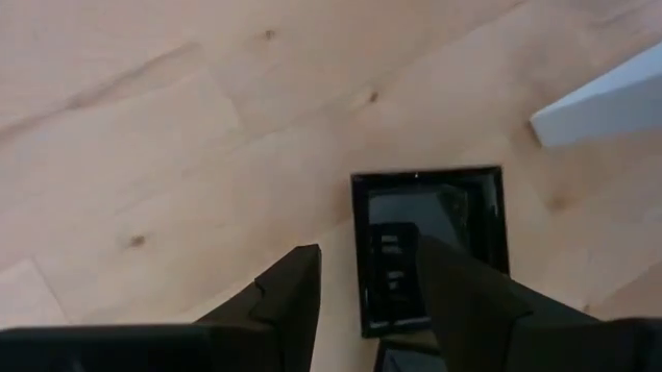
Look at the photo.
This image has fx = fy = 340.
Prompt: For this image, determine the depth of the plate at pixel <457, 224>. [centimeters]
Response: about 14.2 cm

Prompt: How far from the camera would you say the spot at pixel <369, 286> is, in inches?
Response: about 5.3 in

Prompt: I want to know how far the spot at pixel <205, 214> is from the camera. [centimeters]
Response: about 13.5 cm

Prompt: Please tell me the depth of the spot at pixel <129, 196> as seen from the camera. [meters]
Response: about 0.132 m

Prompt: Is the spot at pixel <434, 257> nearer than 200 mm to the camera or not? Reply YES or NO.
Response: YES

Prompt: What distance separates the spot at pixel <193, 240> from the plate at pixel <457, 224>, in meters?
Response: about 0.109 m

